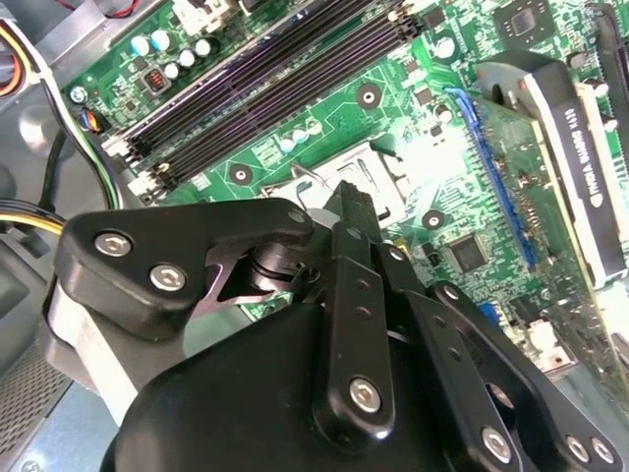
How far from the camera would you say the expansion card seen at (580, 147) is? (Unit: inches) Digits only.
4.7

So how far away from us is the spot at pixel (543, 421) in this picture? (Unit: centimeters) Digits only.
8.5

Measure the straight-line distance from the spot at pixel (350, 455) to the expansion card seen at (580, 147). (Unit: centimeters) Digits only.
11.6

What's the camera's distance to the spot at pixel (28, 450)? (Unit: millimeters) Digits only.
114

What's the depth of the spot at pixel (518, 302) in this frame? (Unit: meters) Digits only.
0.232

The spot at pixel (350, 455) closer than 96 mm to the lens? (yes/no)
yes

